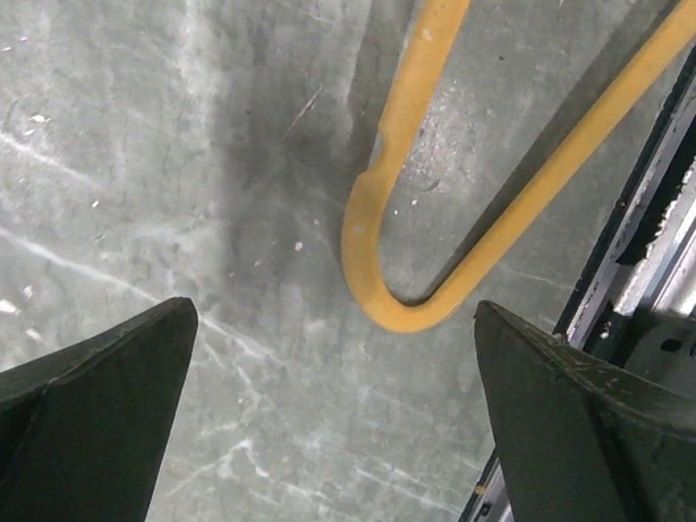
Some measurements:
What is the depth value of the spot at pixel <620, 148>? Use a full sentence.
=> The spot at pixel <620, 148> lies at roughly 0.192 m from the camera.
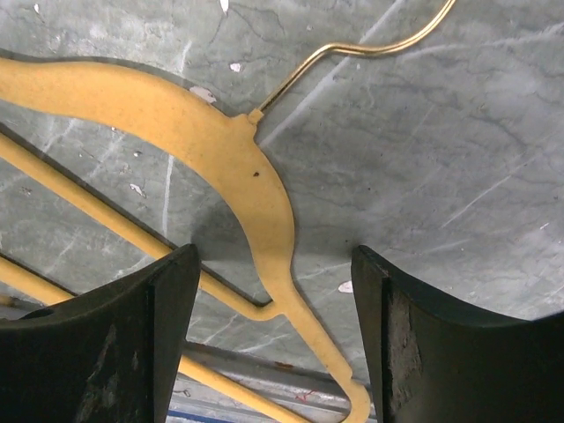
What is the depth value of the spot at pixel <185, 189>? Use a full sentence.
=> The spot at pixel <185, 189> lies at roughly 0.133 m from the camera.
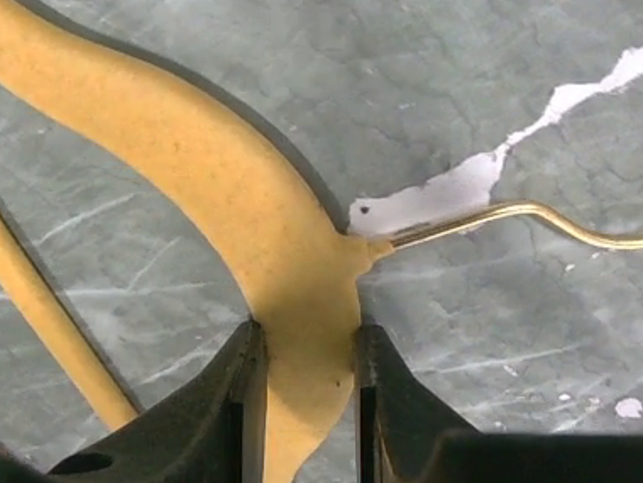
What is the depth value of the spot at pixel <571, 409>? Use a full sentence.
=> The spot at pixel <571, 409> lies at roughly 0.166 m from the camera.
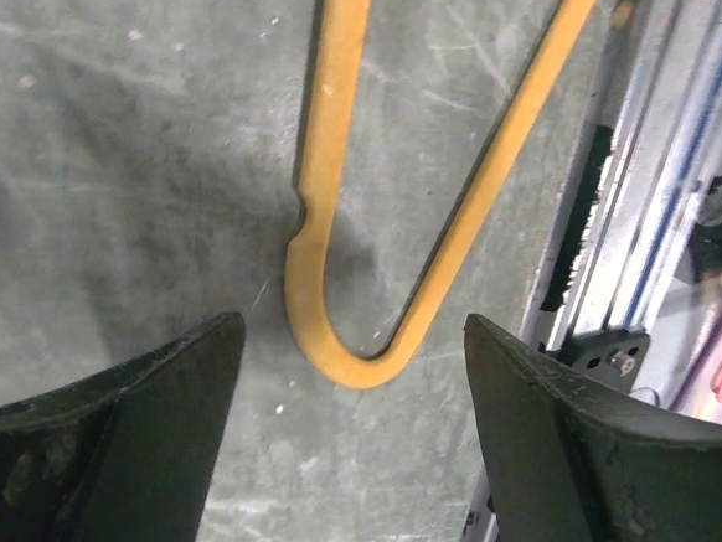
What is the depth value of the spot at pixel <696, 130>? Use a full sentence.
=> The spot at pixel <696, 130> lies at roughly 0.228 m from the camera.
